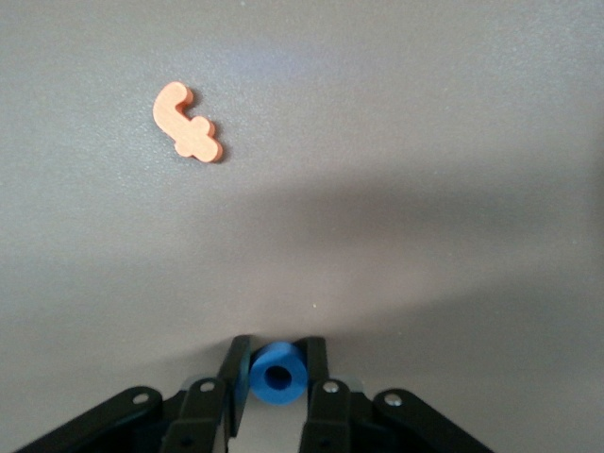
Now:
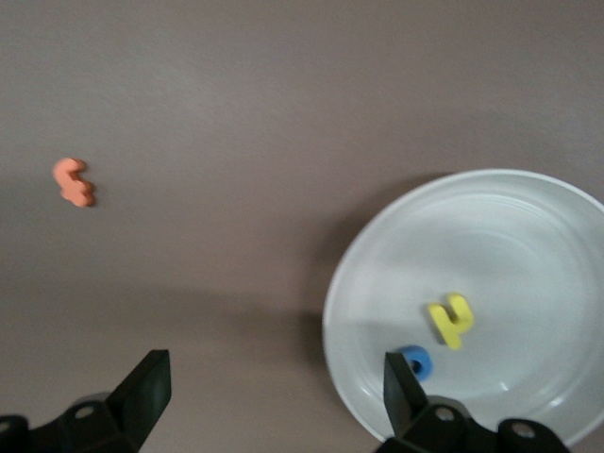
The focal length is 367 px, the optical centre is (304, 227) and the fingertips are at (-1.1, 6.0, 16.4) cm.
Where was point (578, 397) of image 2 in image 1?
out of view
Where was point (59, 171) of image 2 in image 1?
[163, 107]
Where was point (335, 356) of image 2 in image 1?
out of view
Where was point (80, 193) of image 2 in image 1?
[201, 139]
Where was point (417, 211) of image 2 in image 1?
out of view
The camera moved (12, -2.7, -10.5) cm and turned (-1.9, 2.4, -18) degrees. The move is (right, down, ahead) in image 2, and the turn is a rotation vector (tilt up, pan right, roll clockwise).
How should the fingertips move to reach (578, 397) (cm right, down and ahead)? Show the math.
In image 1: out of view, so can't triangulate
Estimated depth ≈ 24.0 cm
Right of the camera ≈ 18.1 cm
Down from the camera ≈ 11.3 cm
Offset = (right, down, depth) − fingertips = (18.1, 11.3, 24.0) − (-1.1, 6.0, 16.4) = (19.2, 5.3, 7.6) cm
Between the fingers? no
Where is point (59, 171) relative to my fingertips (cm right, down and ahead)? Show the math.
In image 1: (163, 107)
Lens distortion: small
Without the rotation = (163, 107) rotated by (1.9, -2.4, 18) degrees = (191, 50)
Parallax in x = 191 − 59 = 132 px
Pixels from centre = 191 − 304 = -113 px
Depth = (focal length × move right − pixels from centre × move ahead) / parallax = (367 × 12 − (-113) × (-10.5)) / 132 = (4404 − 1186.5) / 132 = 3217.5 / 132 = 24.4 cm
Right of the camera ≈ -16.5 cm
Down from the camera ≈ -3.8 cm
Offset = (right, down, depth) − fingertips = (-16.5, -3.8, 24.4) − (-1.1, 6.0, 16.4) = (-15.4, -9.8, 8.0) cm
Between the fingers? no
